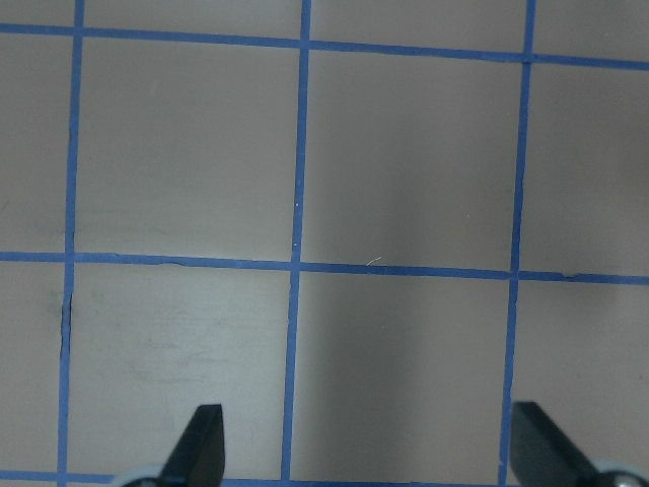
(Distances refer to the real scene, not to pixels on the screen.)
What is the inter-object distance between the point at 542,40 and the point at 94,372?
0.607 metres

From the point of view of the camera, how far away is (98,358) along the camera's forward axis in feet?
1.654

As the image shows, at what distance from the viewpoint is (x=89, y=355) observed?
0.504 meters

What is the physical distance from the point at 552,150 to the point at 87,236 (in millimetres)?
514

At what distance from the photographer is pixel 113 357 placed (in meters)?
0.505

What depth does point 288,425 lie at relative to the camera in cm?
51.2

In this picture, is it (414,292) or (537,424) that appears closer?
(537,424)

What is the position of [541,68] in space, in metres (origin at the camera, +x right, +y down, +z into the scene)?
(0.234, -0.192, 0.515)

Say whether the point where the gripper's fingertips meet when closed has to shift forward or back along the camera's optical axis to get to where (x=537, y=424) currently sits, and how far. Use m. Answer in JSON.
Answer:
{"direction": "back", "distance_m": 0.032}

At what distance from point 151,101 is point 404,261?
1.054 feet

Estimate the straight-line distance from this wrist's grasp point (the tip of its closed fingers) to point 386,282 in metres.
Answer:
0.357

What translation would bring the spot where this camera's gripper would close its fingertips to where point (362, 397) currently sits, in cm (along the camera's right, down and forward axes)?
(2.5, 11.1, 35.4)

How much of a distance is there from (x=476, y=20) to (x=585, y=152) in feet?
0.620

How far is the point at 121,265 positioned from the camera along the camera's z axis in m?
0.503

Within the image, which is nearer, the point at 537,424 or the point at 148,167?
the point at 537,424

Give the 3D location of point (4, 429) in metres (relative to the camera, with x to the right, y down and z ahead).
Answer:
(-0.349, 0.202, 0.502)

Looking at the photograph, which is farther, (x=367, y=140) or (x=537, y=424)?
(x=367, y=140)

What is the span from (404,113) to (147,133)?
0.909ft

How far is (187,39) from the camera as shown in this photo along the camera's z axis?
19.73 inches

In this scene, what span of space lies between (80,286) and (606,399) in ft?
1.944

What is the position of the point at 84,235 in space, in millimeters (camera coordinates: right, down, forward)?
(-261, -7, 501)

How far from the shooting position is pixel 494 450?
52.1 centimetres

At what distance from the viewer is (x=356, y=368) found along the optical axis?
514mm

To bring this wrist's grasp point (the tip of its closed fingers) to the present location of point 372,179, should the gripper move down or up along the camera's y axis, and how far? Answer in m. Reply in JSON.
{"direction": "up", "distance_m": 0.128}

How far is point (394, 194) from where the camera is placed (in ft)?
1.681
